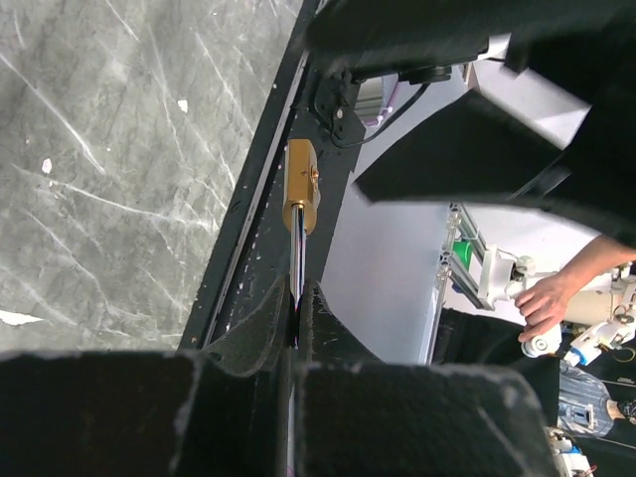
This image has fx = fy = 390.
the spot at <498, 104> vs the spot at <534, 114> nearer camera - The spot at <498, 104>.
relative depth the spot at <344, 253> wrt the spot at <192, 314> - 169 mm.
lens-to-spot at <436, 21> distance - 88 mm.
camera range to the spot at <318, 221> - 433 mm.
point-to-point distance the spot at <534, 114>–the spot at <192, 314> - 1051 mm.
the spot at <503, 23> distance from lens - 85 mm.
the spot at <503, 23>–the spot at <436, 21> distance - 14 mm.
